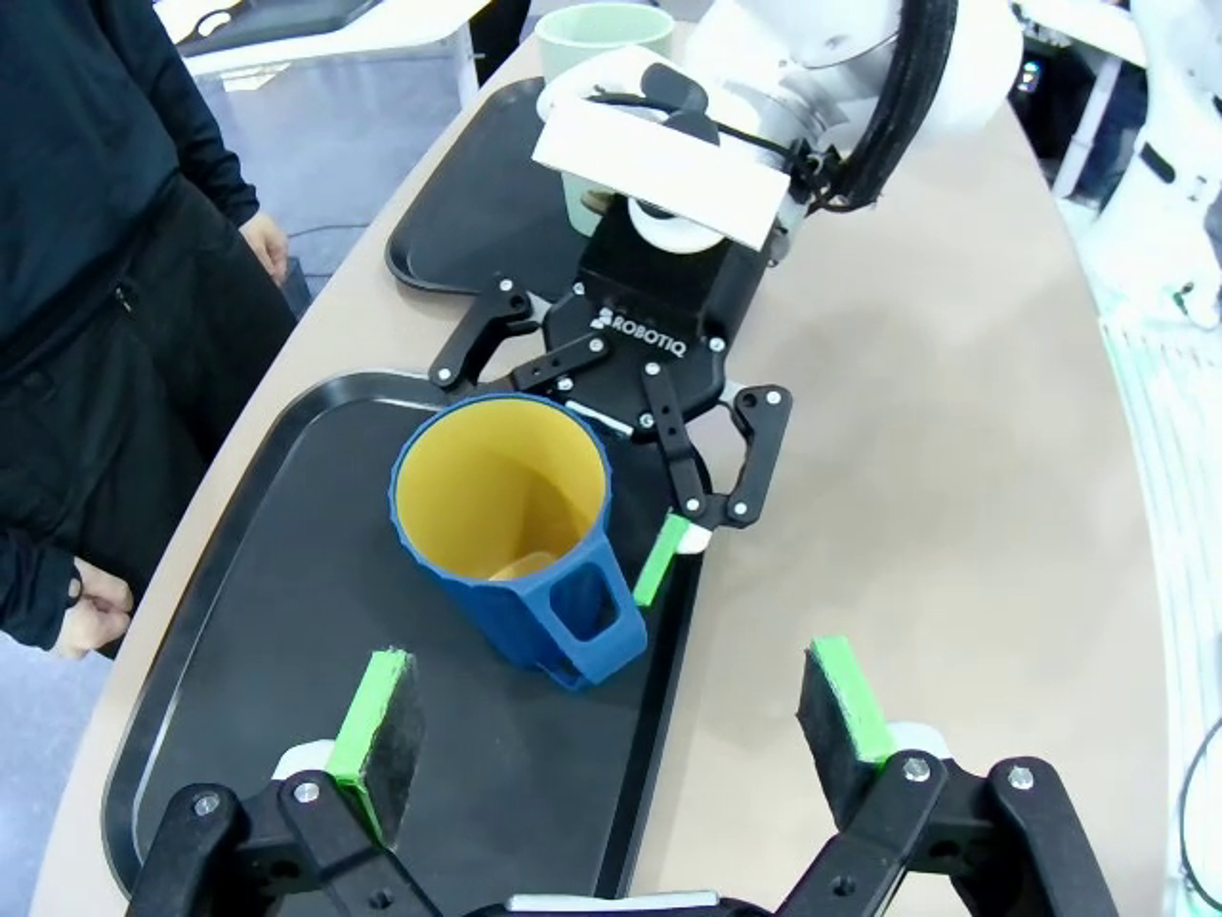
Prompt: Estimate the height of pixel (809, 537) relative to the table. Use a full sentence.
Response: Relative to the table, the height of pixel (809, 537) is 0.0 cm.

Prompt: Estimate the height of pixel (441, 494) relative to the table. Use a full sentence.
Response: Relative to the table, the height of pixel (441, 494) is 9.4 cm.

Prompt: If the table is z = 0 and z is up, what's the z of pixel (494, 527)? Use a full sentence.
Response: Relative to the table, the height of pixel (494, 527) is 5.3 cm.

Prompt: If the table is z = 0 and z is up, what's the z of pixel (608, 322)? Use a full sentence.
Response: Measured up from the table, pixel (608, 322) is at 11.5 cm.

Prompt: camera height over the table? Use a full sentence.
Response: The camera is 32.1 cm above the table.

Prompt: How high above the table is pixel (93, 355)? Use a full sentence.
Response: Pixel (93, 355) is 4.2 cm above the table.

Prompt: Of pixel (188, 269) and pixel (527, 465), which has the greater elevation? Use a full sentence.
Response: The one that's higher is pixel (527, 465).

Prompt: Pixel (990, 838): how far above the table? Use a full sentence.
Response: Measured up from the table, pixel (990, 838) is at 21.8 cm.

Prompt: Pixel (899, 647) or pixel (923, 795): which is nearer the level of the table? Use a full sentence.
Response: The one that's lower is pixel (899, 647).

